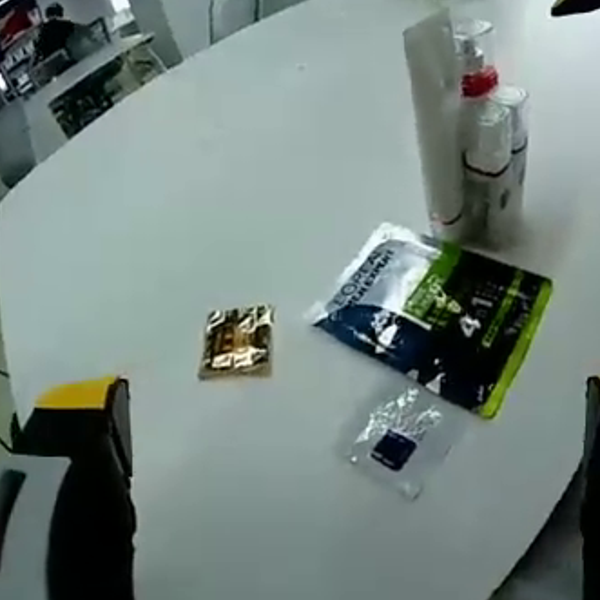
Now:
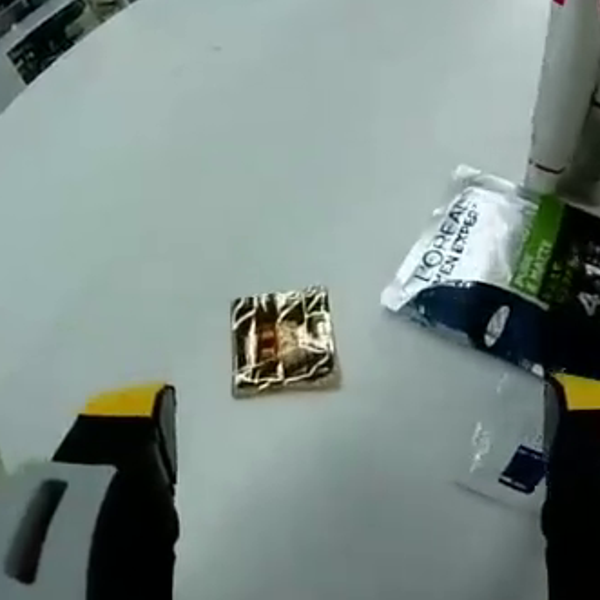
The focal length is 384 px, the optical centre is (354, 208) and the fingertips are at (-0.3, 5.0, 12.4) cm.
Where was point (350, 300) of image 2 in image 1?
[288, 315]
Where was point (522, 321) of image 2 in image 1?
[409, 338]
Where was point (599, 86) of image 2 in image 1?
[466, 150]
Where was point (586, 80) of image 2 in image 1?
[450, 147]
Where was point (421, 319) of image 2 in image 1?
[333, 332]
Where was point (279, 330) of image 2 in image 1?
[236, 333]
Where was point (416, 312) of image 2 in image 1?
[329, 326]
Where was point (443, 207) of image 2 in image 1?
[364, 252]
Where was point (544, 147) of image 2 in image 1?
[432, 203]
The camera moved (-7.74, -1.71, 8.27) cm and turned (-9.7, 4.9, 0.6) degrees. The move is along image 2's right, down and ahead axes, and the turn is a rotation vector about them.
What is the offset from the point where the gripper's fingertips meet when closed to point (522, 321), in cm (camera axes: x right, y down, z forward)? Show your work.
In image 1: (409, 338)
Lens distortion: too large to triangulate
Depth by eye: about 19.1 cm
Right of the camera: about 9.3 cm
Down from the camera: about 6.2 cm
From the fingertips = (right, down, depth) - fingertips = (9.3, 6.2, 19.1) - (-0.3, 5.0, 12.4) = (9.6, 1.2, 6.7) cm
Would closing now pinch that exact spot? no
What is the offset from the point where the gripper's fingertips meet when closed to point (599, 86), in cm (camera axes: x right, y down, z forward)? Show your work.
In image 1: (466, 150)
Lens distortion: too large to triangulate
Depth by eye: about 16.9 cm
Right of the camera: about 13.2 cm
Down from the camera: about -6.6 cm
From the fingertips = (right, down, depth) - fingertips = (13.2, -6.6, 16.9) - (-0.3, 5.0, 12.4) = (13.5, -11.6, 4.5) cm
Would closing now pinch that exact spot? no
